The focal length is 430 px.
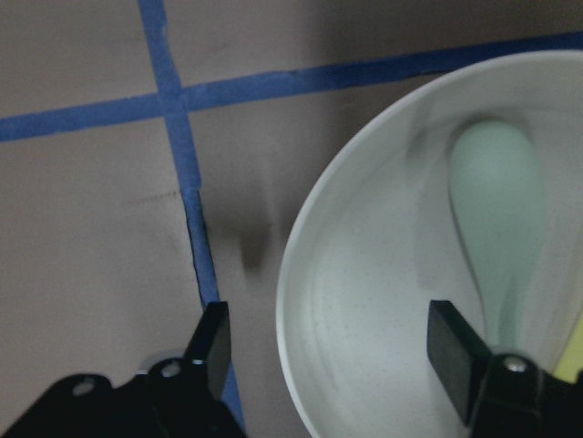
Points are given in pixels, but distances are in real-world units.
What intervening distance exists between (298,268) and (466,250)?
0.256 ft

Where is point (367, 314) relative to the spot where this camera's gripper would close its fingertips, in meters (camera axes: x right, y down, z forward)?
(0.020, 0.006, 0.039)

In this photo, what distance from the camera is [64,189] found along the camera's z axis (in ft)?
0.610

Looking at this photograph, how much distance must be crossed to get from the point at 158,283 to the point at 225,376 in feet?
0.241

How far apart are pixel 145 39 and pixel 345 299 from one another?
14.0 centimetres

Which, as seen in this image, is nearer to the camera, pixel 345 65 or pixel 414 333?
pixel 345 65

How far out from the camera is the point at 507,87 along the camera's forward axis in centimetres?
16.1

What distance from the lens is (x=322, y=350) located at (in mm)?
192

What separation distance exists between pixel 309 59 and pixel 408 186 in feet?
0.223

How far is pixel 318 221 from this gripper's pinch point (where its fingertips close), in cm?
4.3

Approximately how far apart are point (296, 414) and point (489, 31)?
194 millimetres

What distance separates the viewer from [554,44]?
0.172m

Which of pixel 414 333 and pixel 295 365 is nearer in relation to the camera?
pixel 295 365

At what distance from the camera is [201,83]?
17.6 cm

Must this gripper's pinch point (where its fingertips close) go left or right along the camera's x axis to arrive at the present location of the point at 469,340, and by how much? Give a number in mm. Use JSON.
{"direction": "right", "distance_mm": 36}

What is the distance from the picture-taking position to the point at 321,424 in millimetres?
181

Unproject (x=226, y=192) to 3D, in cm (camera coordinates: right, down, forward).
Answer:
(-3.2, -1.1, 18.6)

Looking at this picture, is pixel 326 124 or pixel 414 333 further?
pixel 414 333

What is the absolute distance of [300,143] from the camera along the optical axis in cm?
18.2

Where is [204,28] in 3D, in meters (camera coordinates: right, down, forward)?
(-0.038, -0.076, 0.172)

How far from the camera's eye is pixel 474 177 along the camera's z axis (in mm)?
177

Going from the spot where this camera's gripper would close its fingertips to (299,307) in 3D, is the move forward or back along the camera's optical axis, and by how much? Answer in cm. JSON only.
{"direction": "forward", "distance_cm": 2.1}

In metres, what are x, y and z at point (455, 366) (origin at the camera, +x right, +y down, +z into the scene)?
(0.045, 0.043, 0.123)

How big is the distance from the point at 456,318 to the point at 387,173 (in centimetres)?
7.2

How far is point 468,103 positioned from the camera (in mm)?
165
